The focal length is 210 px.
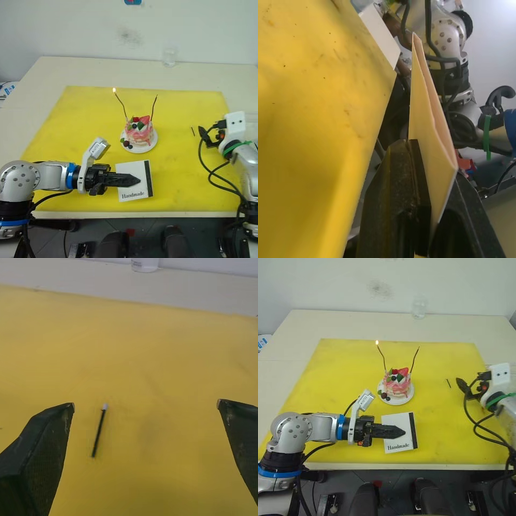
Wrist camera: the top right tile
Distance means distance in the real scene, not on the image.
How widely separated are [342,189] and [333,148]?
1.39 inches

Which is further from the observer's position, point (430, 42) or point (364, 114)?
point (430, 42)

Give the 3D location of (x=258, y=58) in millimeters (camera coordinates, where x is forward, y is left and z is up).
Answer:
(156, 93, 51)

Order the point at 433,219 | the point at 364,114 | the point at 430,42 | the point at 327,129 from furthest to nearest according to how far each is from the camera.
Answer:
1. the point at 430,42
2. the point at 364,114
3. the point at 327,129
4. the point at 433,219

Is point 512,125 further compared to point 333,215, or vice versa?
point 512,125

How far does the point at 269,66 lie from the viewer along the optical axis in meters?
0.162

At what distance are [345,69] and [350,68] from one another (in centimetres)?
1.4

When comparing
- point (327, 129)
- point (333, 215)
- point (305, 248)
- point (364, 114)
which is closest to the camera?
point (305, 248)

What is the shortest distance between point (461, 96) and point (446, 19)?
12.9 cm

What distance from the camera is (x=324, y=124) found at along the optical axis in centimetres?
18.9

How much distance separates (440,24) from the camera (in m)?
0.312

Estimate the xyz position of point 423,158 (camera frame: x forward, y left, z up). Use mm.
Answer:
(71, -12, -10)

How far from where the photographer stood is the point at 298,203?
0.448 feet

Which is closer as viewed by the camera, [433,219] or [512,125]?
[433,219]

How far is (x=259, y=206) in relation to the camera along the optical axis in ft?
0.380

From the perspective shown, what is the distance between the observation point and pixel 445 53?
32.2 centimetres

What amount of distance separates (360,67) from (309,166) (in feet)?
0.619

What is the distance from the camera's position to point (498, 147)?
1.098 feet

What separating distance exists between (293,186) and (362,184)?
0.076m

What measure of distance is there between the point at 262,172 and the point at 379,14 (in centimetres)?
57.2

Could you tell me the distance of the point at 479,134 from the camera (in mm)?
351

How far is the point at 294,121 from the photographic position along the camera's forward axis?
0.161 meters

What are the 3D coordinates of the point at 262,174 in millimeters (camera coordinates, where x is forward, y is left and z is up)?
(124, 72, -26)
